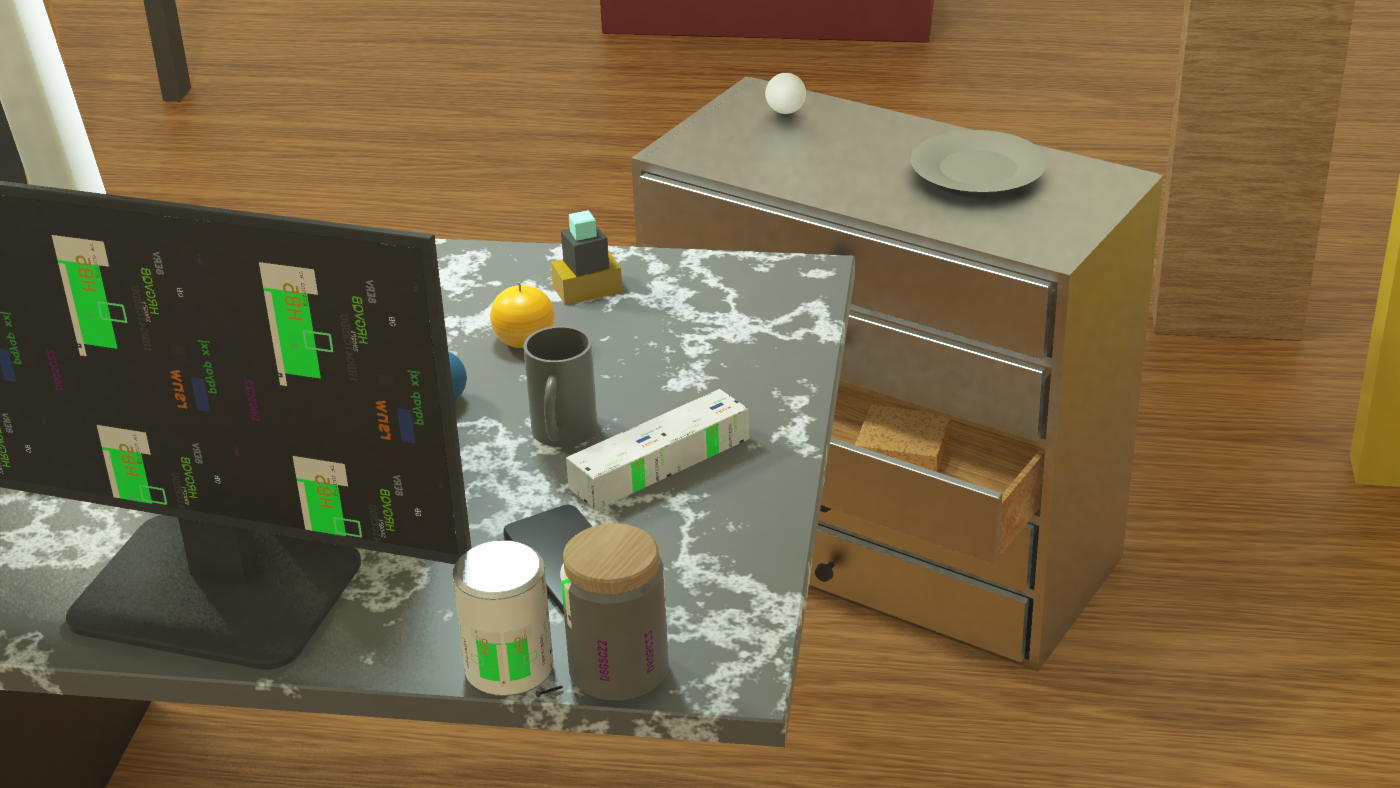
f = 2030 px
**Out of the box near (657, 449) and the jar near (615, 612), which one is the farther away?**
box

**Roughly how far is pixel (758, 566) from the cube near (585, 253) in the actual scene in m?**
0.50

**quick q: pixel (978, 622) under 2.2 m from the cam? Write 1 for yes and 0 for no.**
0

**For the log: distance between pixel (978, 622) and the jar near (615, 612) in m?**
1.30

